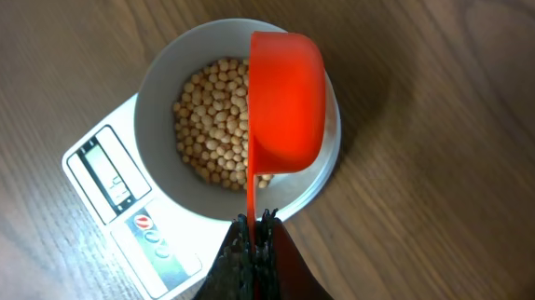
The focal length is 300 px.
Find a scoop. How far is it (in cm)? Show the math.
Position in the image: (286, 72)
Edge pixels: (249, 136), (322, 137)
Size in the image = √((322 - 249)² + (137 - 136)²) = 73 px
True size ≈ 2.8 cm
Distance = focal length × true size / size in the image = 300 × 2.8 / 73 = 11.5 cm
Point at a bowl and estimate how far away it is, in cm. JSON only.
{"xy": [218, 40], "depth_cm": 19.3}
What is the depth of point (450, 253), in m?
0.23
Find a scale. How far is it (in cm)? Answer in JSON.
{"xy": [164, 239], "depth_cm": 24.1}
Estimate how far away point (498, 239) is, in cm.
23.1
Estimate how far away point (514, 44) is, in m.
0.24
